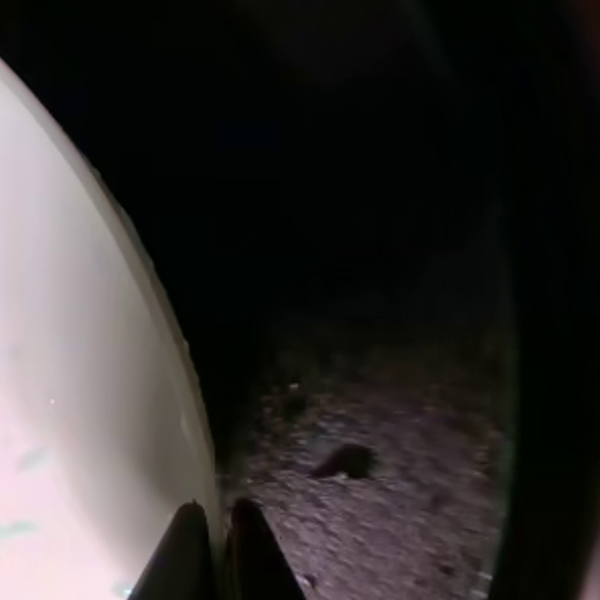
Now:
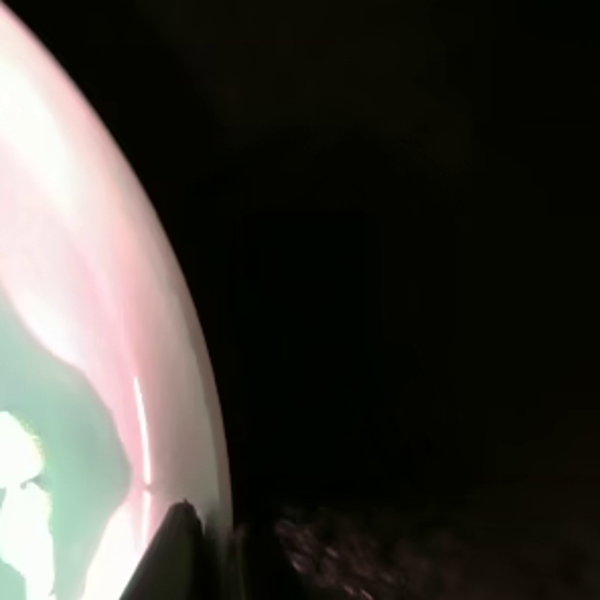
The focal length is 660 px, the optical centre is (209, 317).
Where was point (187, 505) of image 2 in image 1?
on the gripper
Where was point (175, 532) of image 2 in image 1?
on the gripper
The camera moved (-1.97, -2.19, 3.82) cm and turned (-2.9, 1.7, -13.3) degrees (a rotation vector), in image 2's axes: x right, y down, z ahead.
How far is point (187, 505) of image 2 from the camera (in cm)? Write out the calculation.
Same point in image 1: it moves with the camera, so can't triangulate
Depth ≈ 9.1 cm
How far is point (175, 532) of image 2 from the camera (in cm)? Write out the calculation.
Same point in image 1: it moves with the camera, so can't triangulate
Depth ≈ 8.2 cm
